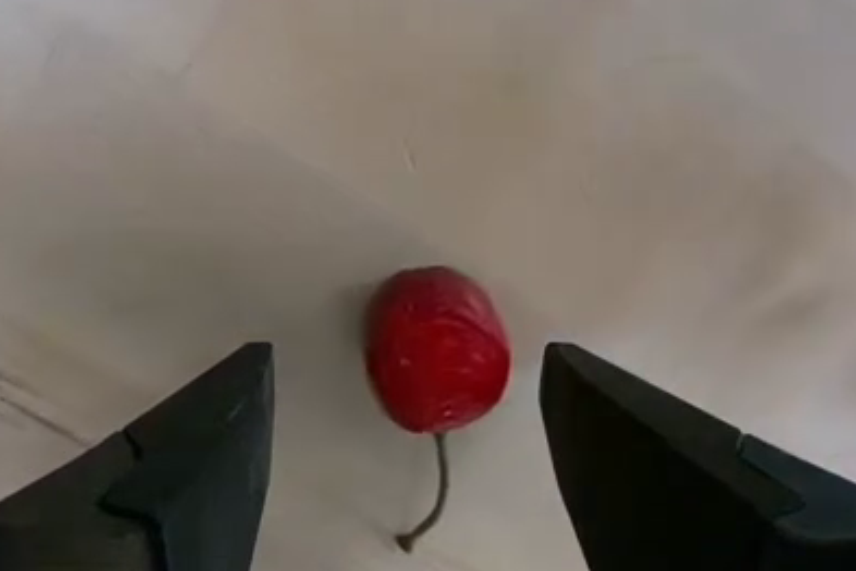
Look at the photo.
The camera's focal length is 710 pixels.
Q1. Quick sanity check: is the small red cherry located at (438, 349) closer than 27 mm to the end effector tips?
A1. yes

